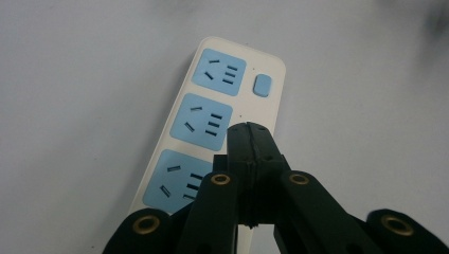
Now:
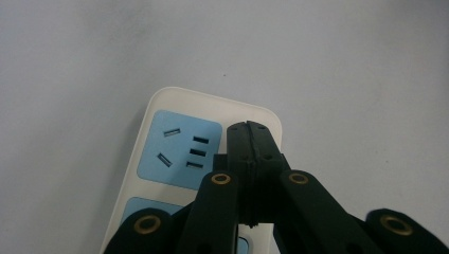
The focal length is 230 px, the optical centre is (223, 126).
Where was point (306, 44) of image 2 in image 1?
[307, 30]
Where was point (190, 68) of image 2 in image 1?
[222, 36]
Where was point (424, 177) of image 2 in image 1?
[389, 126]
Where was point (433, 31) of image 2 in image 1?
[406, 31]
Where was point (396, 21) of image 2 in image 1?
[377, 21]
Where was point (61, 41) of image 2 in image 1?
[135, 10]
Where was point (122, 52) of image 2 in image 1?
[176, 21]
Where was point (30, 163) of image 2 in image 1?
[112, 81]
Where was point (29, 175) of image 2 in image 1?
[112, 88]
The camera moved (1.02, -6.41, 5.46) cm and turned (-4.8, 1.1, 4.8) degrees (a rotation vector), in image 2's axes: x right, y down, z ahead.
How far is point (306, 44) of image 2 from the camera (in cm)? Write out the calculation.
Match in image 1: (307, 30)
Lens distortion: small
Without the rotation = (307, 30) rotated by (4.8, -1.1, -4.8) degrees = (296, 0)
Parallax in y = 0 - 44 = -44 px
Pixels from centre = 0 - 126 = -126 px
Depth = (focal length * move down - pixels from centre * move ahead) / parallax = (230 * (-6.41) - (-126) * 5.46) / (-44) = (-1474.3 - (-687.96)) / (-44) = -786.34 / (-44) = 17.9 cm
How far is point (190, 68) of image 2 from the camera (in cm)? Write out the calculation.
Match in image 1: (222, 36)
Lens distortion: small
Without the rotation = (222, 36) rotated by (4.8, -1.1, -4.8) degrees = (209, 14)
Parallax in y = 14 - 68 = -54 px
Pixels from centre = 14 - 126 = -112 px
Depth = (focal length * move down - pixels from centre * move ahead) / parallax = (230 * (-6.41) - (-112) * 5.46) / (-54) = (-1474.3 - (-611.52)) / (-54) = -862.78 / (-54) = 16.0 cm
